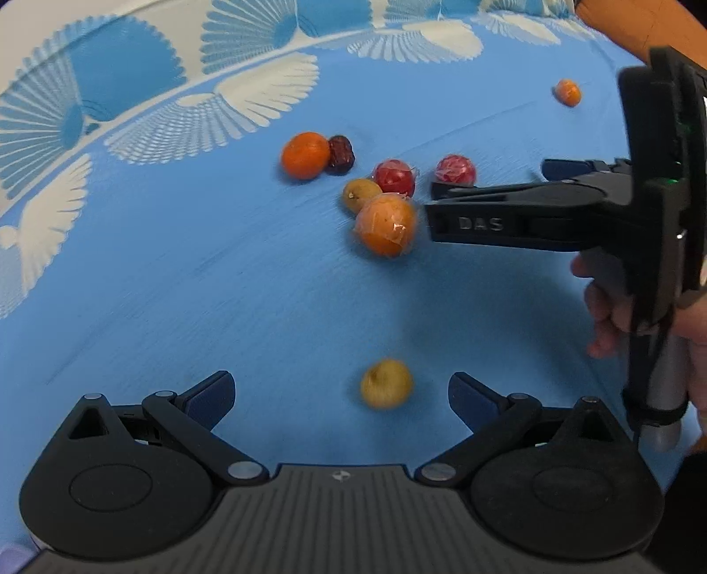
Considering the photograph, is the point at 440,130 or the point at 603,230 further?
the point at 440,130

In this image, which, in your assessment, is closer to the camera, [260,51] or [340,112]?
[340,112]

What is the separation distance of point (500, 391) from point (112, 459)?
6.73 inches

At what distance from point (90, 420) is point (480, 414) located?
128mm

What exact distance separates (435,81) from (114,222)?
353 mm

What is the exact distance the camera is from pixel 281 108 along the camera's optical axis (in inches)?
11.08

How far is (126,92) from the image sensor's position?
0.270m

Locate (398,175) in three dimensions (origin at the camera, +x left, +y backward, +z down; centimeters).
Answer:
(-3.6, -20.6, -7.8)

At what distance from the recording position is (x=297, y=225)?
0.214m

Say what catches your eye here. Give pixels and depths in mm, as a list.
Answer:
- blue cloth (221, 287): 196 mm

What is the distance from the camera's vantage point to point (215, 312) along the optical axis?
189 millimetres

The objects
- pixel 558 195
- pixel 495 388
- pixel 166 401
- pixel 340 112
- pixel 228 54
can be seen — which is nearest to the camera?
pixel 166 401

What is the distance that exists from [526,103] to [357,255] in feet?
0.926

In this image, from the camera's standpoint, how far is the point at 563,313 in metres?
0.173

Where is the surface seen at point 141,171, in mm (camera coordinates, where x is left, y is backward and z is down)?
(197, -259, -119)

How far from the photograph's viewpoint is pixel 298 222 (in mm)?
215

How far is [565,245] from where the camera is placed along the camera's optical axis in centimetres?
10.6

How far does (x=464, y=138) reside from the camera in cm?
24.8
